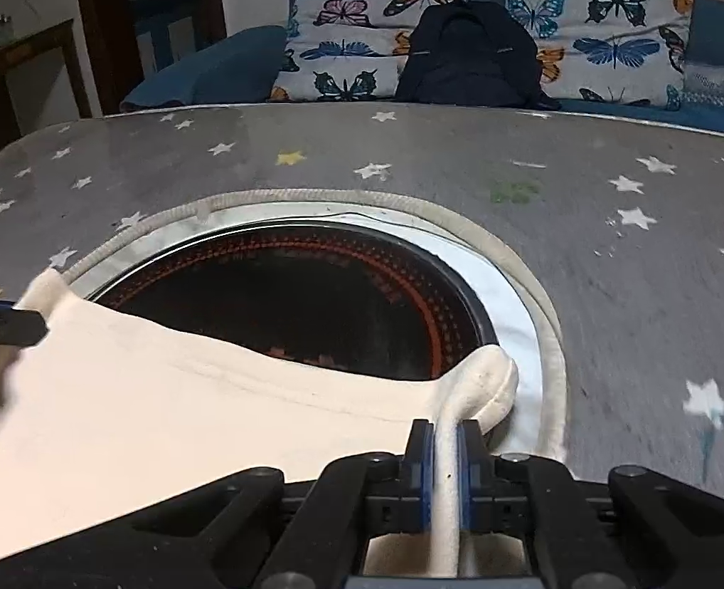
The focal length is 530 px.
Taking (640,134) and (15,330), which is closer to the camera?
(15,330)

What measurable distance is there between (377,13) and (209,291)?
1567 mm

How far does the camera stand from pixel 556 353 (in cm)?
21.0

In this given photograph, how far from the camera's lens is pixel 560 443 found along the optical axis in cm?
17.4

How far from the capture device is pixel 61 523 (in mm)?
150

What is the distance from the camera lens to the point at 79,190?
1.381 ft

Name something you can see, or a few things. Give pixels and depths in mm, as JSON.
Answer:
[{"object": "dark round plate", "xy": [301, 296], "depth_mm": 267}]

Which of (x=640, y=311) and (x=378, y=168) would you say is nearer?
(x=640, y=311)

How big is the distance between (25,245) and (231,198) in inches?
7.02

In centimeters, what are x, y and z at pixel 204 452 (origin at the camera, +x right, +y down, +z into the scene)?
(-5.6, 5.3, 17.2)

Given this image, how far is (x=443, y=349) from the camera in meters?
0.23

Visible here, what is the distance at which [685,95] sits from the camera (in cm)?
137.5

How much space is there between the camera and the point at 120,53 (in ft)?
7.79

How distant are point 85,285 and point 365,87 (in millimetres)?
1345

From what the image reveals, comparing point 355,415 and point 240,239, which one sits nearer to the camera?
point 355,415

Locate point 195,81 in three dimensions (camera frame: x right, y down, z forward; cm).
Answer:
(-47.0, -57.5, 132.3)

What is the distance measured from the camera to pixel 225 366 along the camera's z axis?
226 mm

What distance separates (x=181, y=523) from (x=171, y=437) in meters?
0.11
